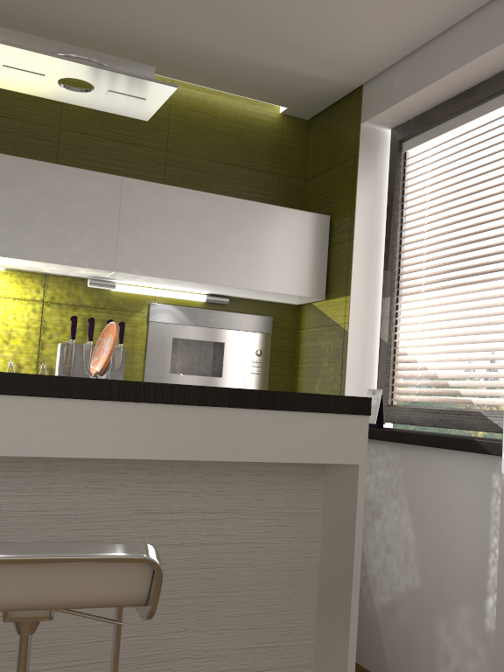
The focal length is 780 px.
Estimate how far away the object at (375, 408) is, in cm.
347.0
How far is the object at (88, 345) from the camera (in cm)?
353.8
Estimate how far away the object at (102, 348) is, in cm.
241.8
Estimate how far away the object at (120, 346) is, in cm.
360.2
